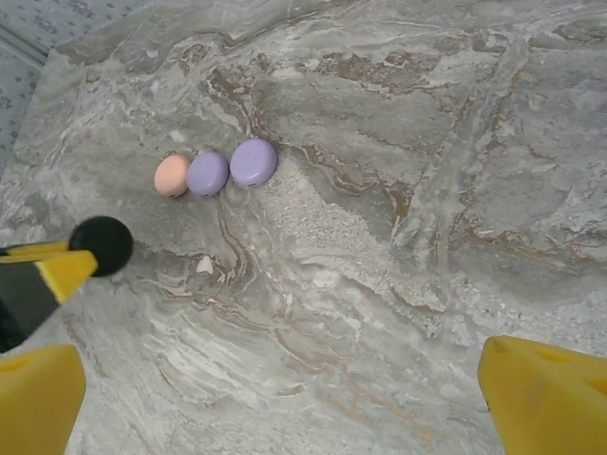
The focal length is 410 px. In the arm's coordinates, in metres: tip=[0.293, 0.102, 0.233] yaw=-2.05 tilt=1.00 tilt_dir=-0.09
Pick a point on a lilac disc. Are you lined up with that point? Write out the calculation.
Lilac disc: at (207, 172)
Where the gripper would land, going straight down: (450, 382)
Offset right in the picture ≈ -0.197 m
Offset up in the picture ≈ 0.206 m
Picture right, in the arm's axes = (cos(yaw), sin(yaw)) = (cos(-2.05), sin(-2.05)) = (-0.461, -0.887)
Picture up, in the arm's axes = (-sin(yaw), cos(yaw)) = (0.887, -0.461)
Move = offset right · picture right + offset up · picture up = -0.197 · (-0.461, -0.887) + 0.206 · (0.887, -0.461) = (0.274, 0.080) m
New position = tip + move = (0.293, 0.102) + (0.274, 0.080) = (0.567, 0.182) m
Length of the move = √(0.274² + 0.080²) = 0.285 m
Lined up (within 0.02 m)? 0.285 ≥ 0.02, so no
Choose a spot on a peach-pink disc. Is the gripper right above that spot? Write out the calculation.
Peach-pink disc: at (171, 174)
Where the gripper would land, going straight down: (450, 382)
Offset right in the picture ≈ -0.249 m
Offset up in the picture ≈ 0.220 m
Picture right, in the arm's axes = (cos(yaw), sin(yaw)) = (cos(-2.05), sin(-2.05)) = (-0.461, -0.887)
Picture up, in the arm's axes = (-sin(yaw), cos(yaw)) = (0.887, -0.461)
Move = offset right · picture right + offset up · picture up = -0.249 · (-0.461, -0.887) + 0.220 · (0.887, -0.461) = (0.310, 0.119) m
New position = tip + move = (0.293, 0.102) + (0.310, 0.119) = (0.603, 0.221) m
Length of the move = √(0.310² + 0.119²) = 0.332 m
Lined up (within 0.02 m)? 0.332 ≥ 0.02, so no
